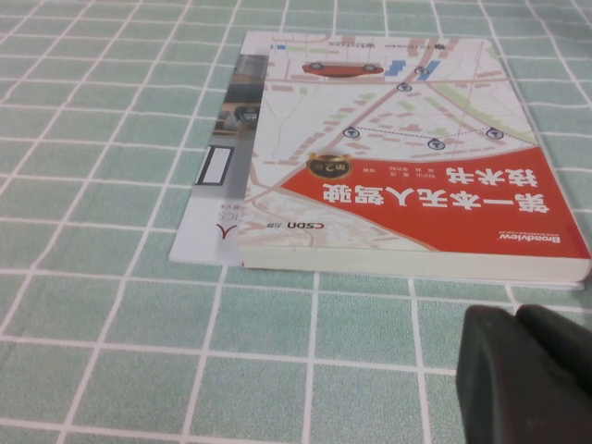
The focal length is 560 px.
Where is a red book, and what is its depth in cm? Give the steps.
Location: (407, 176)
Edge pixels: (254, 148), (548, 163)
Span in the image = sqrt((548 - 254)^2 + (163 - 148)^2) = 294 px
Physical span: about 18.1 cm
Depth = focal length * physical span / span in the image = 560 * 18.1 / 294 = 34.5 cm
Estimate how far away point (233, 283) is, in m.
0.302
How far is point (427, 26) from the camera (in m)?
0.532
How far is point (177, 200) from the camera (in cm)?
35.6
